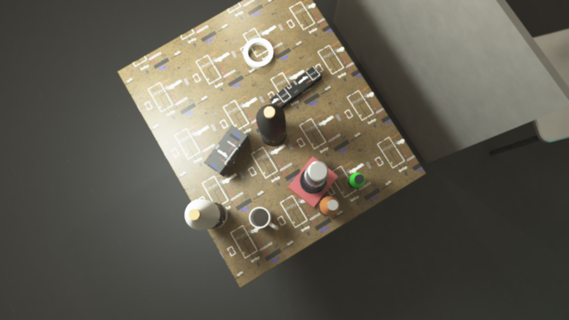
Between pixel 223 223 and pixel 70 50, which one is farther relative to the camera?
pixel 70 50

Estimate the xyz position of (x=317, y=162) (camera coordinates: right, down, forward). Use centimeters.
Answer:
(8.5, 0.7, 107.9)

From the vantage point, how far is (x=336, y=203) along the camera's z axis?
1.20 m

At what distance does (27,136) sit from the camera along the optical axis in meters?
2.18

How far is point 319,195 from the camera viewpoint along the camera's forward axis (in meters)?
1.36

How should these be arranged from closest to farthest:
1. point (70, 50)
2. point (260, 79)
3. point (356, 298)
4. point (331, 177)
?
point (331, 177), point (260, 79), point (356, 298), point (70, 50)

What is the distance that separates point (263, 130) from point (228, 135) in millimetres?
186

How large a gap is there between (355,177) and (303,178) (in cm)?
16.5

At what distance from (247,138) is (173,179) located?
88.1 cm

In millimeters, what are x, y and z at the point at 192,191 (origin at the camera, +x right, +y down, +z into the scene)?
(-319, 109, 1437)

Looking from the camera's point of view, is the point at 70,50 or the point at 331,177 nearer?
the point at 331,177

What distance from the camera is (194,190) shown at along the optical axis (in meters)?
1.44

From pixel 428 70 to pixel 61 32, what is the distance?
1918mm

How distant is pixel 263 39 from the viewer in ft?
4.88

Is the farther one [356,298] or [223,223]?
[356,298]

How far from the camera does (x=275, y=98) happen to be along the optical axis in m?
1.44

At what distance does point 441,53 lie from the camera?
1.44m

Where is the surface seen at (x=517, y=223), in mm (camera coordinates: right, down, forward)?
(1168, 319, 2082)

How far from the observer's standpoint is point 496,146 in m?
2.14

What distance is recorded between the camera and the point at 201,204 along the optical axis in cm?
117.0

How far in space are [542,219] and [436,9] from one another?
1.35 meters

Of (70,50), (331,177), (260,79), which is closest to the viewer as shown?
(331,177)

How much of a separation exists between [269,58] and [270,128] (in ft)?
1.25
